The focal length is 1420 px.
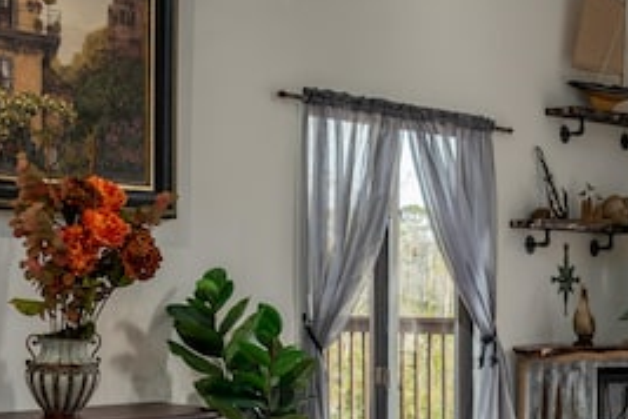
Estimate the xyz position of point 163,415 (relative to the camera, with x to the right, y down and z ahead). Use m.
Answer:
(-0.53, 0.73, 5.03)

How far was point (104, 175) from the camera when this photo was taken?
5.41 m

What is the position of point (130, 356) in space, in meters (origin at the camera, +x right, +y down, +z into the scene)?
(-0.70, 0.56, 5.48)

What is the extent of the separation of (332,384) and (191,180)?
1.22 metres

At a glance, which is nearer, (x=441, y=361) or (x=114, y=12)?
(x=114, y=12)

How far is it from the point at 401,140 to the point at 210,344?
164 cm

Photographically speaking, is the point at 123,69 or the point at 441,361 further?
the point at 441,361

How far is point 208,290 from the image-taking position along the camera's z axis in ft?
17.9

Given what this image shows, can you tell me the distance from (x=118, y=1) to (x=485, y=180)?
230 centimetres

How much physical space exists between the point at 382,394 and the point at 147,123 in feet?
5.95

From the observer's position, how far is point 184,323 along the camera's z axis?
17.7 feet

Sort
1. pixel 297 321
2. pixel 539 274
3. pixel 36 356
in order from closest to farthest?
1. pixel 36 356
2. pixel 297 321
3. pixel 539 274

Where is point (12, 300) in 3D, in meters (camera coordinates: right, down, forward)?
(-1.03, 0.32, 5.02)

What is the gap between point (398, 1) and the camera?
666 centimetres

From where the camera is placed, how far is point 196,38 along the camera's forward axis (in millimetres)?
5783

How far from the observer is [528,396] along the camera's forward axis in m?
7.15

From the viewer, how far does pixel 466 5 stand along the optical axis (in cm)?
705

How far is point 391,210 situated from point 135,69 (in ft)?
5.29

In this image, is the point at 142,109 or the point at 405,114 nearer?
the point at 142,109

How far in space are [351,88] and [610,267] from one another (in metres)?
2.35

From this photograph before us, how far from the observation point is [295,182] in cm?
610

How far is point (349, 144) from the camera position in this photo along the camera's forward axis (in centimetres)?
632

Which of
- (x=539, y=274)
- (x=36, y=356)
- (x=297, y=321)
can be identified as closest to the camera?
(x=36, y=356)
